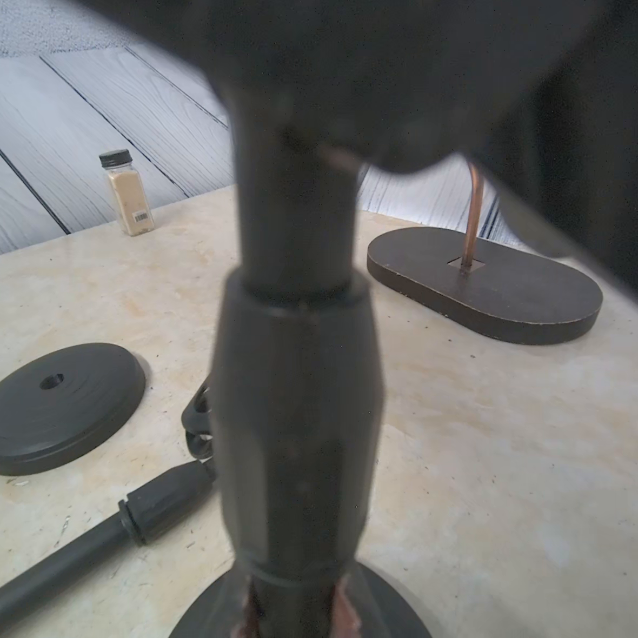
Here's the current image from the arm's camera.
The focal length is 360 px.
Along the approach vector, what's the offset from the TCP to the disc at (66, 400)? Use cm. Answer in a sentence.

Measured along the approach axis, the fingertips are short of the disc at (66, 400) by 13.8 centimeters.

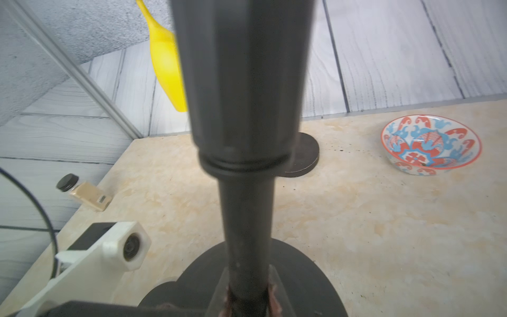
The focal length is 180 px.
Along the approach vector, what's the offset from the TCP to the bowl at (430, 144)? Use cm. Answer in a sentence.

Measured along the approach axis, the fingertips are short of the bowl at (430, 144) by 23.8 centimeters.

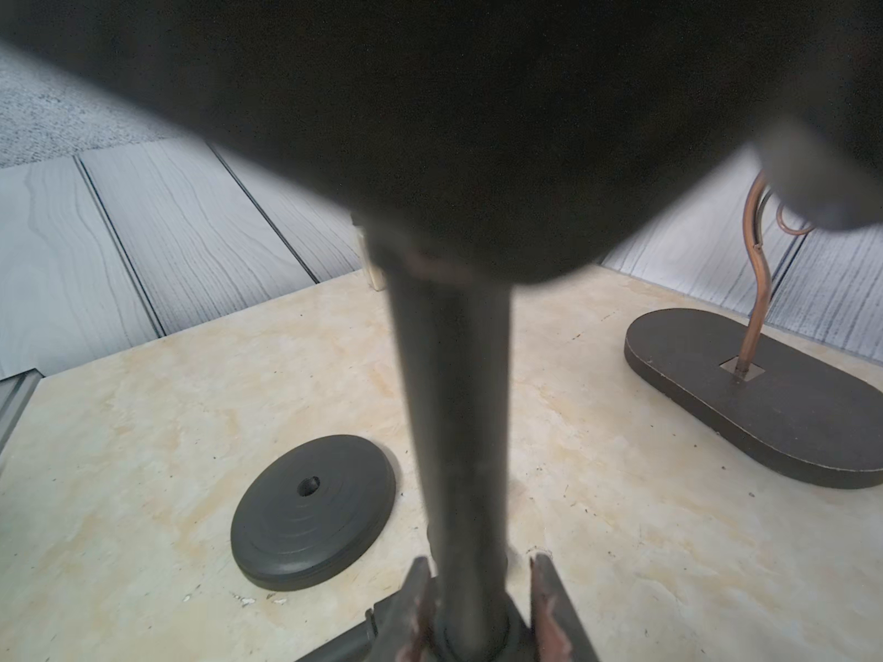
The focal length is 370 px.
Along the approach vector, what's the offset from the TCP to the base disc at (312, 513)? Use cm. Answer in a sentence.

Measured along the approach axis, the fingertips are short of the base disc at (312, 513) by 11.5 centimeters.

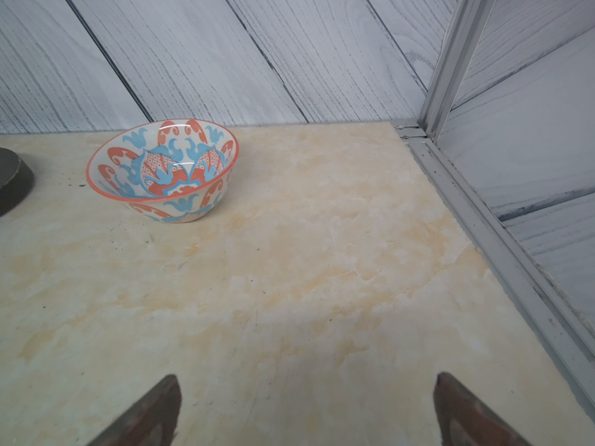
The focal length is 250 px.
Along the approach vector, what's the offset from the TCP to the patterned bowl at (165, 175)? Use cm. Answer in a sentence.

Measured along the approach axis, the fingertips are short of the patterned bowl at (165, 175) by 19.0 centimeters.

